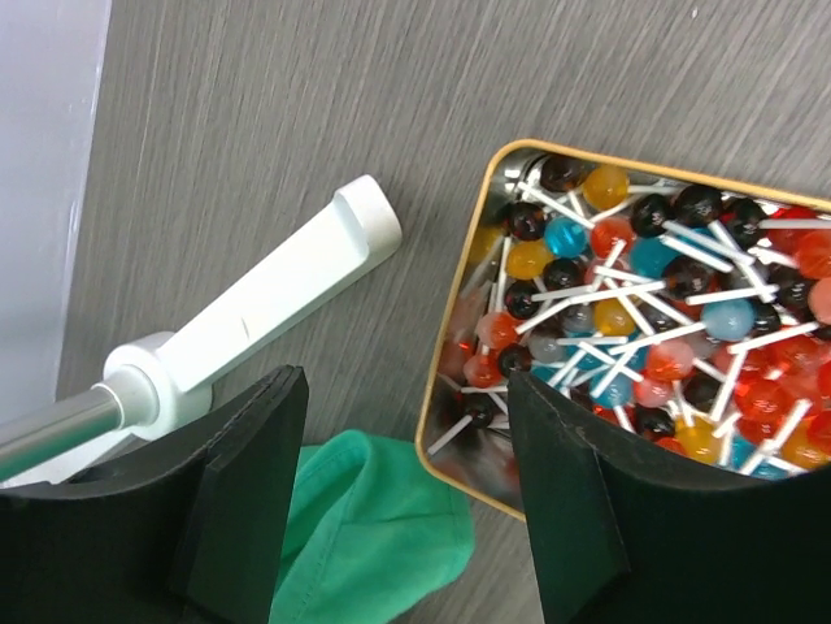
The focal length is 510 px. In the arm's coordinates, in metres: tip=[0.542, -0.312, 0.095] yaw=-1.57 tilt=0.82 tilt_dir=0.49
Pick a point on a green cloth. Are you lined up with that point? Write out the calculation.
Green cloth: at (378, 521)
Spot straight below the gripper: (446, 353)
Gap right in the image ≈ -0.017 m
Gap up in the image ≈ -0.058 m
Image right, in the arm's axes = (cos(yaw), sin(yaw)) = (cos(-1.57), sin(-1.57)) = (0.001, -1.000)
Image up, in the arm's axes = (-sin(yaw), cos(yaw)) = (1.000, 0.001)
Move = gap right · image right + gap up · image up = -0.017 · (0.001, -1.000) + (-0.058) · (1.000, 0.001) = (-0.058, 0.017) m
Target = tip + move = (0.542, -0.312) + (-0.058, 0.017) = (0.484, -0.295) m
Distance to move = √((-0.058)² + 0.017²) = 0.060 m
Lined up (within 0.02 m)? 0.060 ≥ 0.02, so no
